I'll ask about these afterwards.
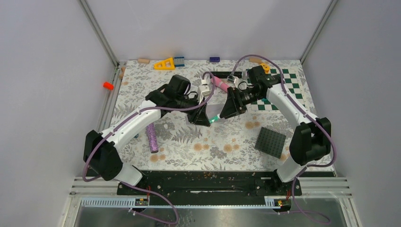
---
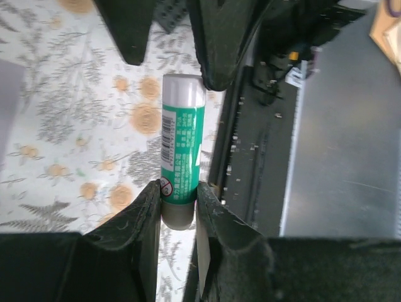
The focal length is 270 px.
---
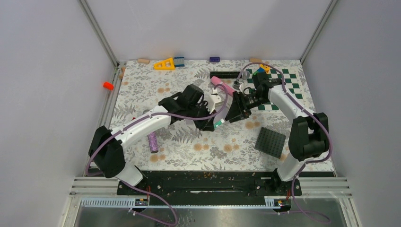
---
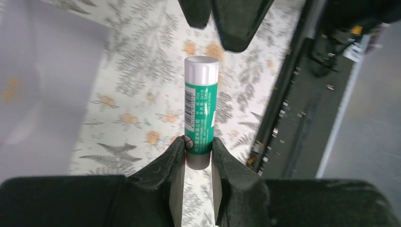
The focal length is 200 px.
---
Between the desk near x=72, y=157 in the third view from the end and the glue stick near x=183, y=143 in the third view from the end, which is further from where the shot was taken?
The desk.
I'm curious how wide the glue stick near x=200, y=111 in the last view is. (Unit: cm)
1.9 cm.
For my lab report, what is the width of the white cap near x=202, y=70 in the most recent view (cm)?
1.8 cm.
